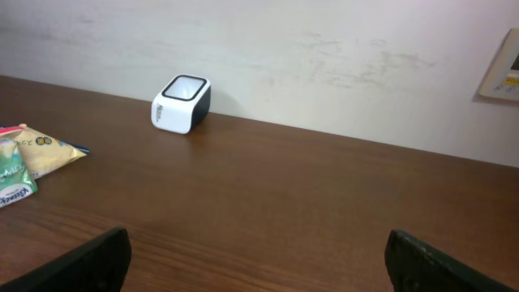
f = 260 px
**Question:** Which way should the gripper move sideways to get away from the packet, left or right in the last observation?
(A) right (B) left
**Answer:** (A)

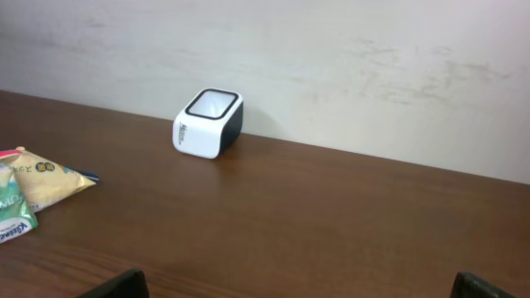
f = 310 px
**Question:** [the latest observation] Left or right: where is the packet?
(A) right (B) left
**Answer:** (B)

